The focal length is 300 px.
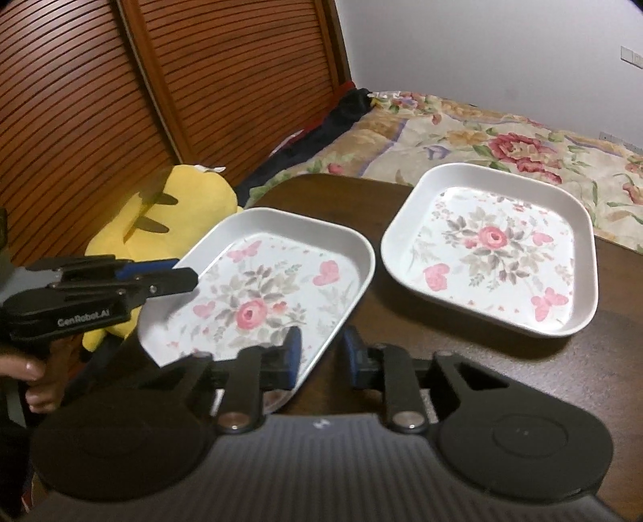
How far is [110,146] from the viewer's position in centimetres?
49.5

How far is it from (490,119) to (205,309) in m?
1.193

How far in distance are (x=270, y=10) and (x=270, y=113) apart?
35.5cm

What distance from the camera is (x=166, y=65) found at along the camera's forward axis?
50.2 cm

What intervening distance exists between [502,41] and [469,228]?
5.804 ft

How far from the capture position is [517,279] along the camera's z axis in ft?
0.543

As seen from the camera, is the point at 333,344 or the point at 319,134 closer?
the point at 333,344

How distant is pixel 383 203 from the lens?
0.254 m

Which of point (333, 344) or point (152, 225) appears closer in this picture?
point (333, 344)

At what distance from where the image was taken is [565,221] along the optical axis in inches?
7.15

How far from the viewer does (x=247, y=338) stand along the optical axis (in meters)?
0.181

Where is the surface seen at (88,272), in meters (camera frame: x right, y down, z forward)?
(-0.186, 0.008, 0.182)

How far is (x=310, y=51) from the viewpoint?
0.858 meters

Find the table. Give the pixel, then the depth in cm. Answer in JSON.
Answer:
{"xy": [529, 367], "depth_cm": 12.9}

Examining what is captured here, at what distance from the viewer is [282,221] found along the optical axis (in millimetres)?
236

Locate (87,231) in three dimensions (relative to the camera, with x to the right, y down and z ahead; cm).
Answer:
(-52.4, -7.0, 50.6)

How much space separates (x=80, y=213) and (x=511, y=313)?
28.91 inches

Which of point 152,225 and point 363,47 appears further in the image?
point 363,47
